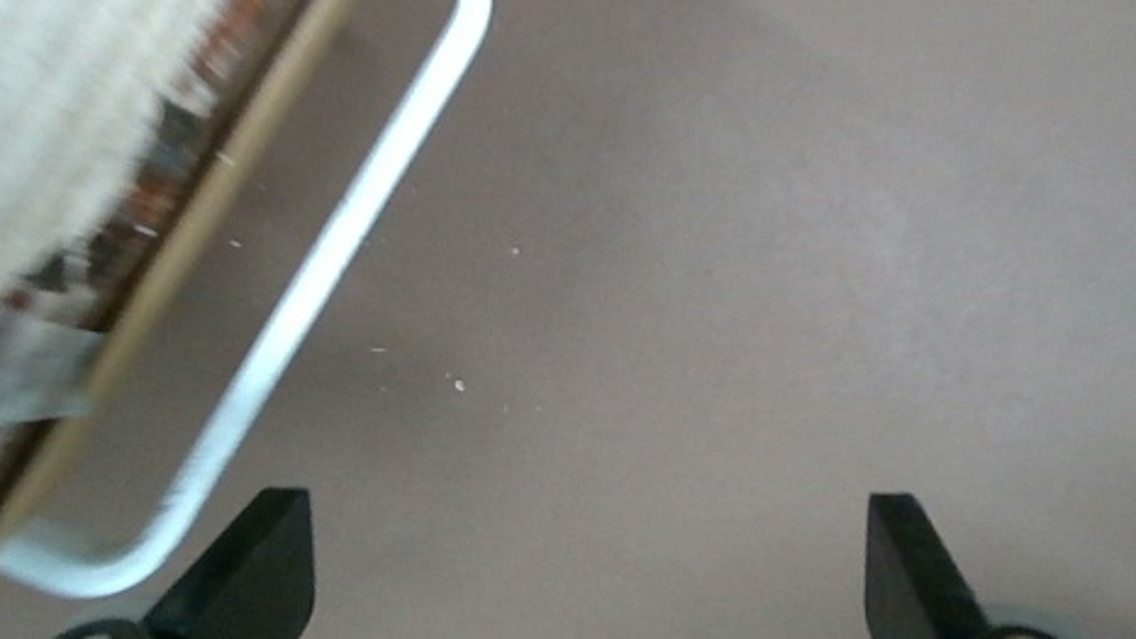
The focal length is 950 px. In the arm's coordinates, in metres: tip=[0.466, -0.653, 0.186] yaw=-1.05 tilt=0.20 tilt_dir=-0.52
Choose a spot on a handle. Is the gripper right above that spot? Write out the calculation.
Handle: at (47, 554)
Where the gripper would land: (534, 358)
Error right in the picture ≈ -0.103 m
Error up in the picture ≈ -0.008 m
Picture right, in the arm's axes = (cos(yaw), sin(yaw)) = (cos(-1.05), sin(-1.05)) = (0.498, -0.867)
Picture up, in the arm's axes = (-sin(yaw), cos(yaw)) = (0.867, 0.498)
Move = error right · picture right + error up · picture up = -0.103 · (0.498, -0.867) + (-0.008) · (0.867, 0.498) = (-0.058, 0.085) m
Target = tip + move = (0.466, -0.653) + (-0.058, 0.085) = (0.408, -0.568) m
Distance to move = √((-0.058)² + 0.085²) = 0.103 m
Lined up (within 0.02 m)? 0.103 ≥ 0.02, so no
